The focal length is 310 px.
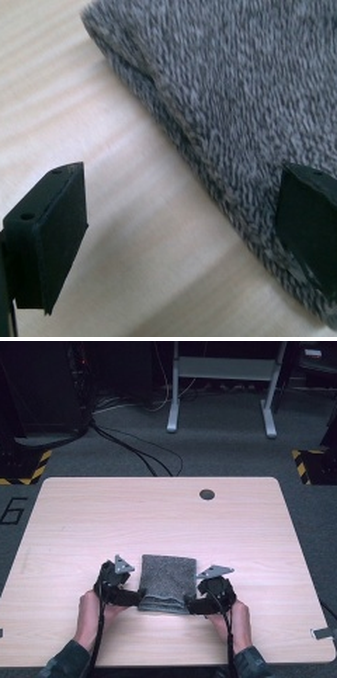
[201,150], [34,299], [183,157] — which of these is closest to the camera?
[34,299]

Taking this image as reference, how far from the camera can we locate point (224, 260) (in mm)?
114

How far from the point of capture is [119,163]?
4.97 inches

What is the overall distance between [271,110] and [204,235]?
0.171ft

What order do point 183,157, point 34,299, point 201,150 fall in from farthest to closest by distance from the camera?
point 183,157, point 201,150, point 34,299

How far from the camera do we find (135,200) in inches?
4.75

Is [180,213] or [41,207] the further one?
[180,213]

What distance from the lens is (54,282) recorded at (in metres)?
0.07

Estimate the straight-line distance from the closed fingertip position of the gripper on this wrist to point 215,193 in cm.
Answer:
1.7

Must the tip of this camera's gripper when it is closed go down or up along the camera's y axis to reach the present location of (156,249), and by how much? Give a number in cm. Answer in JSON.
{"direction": "down", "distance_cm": 2.8}

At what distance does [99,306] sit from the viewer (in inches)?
4.18

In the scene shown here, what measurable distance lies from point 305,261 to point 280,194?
21 millimetres

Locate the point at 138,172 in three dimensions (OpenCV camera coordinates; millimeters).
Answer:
(-13, 1, 125)

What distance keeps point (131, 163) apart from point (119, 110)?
0.03 m

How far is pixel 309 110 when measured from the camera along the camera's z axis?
0.373ft

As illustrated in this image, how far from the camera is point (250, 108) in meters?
0.11

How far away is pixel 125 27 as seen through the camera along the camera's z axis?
11.1 cm

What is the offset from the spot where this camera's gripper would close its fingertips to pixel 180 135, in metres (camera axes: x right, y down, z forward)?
(0.000, -0.016, 0.014)

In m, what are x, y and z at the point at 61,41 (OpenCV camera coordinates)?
(-0.054, -0.063, 0.149)

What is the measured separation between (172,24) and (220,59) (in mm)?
24

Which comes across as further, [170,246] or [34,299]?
[170,246]

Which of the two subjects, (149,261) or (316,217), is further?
(149,261)

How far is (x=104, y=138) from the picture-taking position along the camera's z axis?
0.428 ft

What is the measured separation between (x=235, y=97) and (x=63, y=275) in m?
0.08

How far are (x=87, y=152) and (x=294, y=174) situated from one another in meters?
0.08

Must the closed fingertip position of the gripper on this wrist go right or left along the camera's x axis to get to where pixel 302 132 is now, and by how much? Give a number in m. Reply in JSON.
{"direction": "right", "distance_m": 0.042}

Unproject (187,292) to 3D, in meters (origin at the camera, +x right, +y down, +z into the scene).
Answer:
(0.007, 0.044, 0.109)
